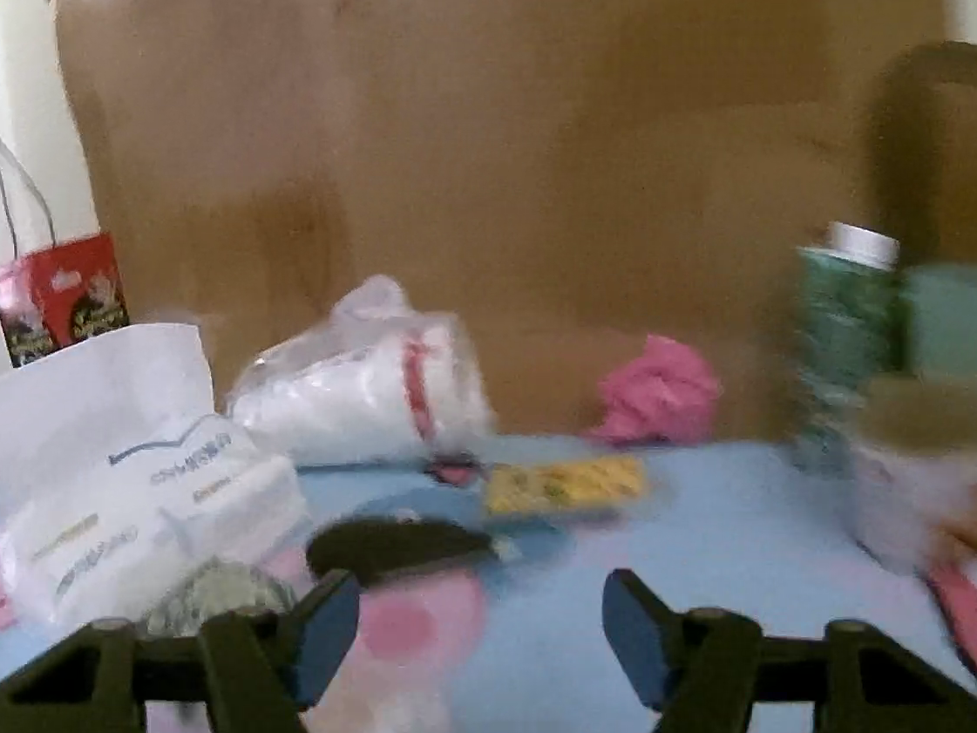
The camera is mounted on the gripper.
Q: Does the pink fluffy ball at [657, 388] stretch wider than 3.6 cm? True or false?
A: True.
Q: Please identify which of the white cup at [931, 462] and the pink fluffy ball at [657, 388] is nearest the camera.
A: The white cup.
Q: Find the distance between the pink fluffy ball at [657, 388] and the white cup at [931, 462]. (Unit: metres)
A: About 0.171 m.
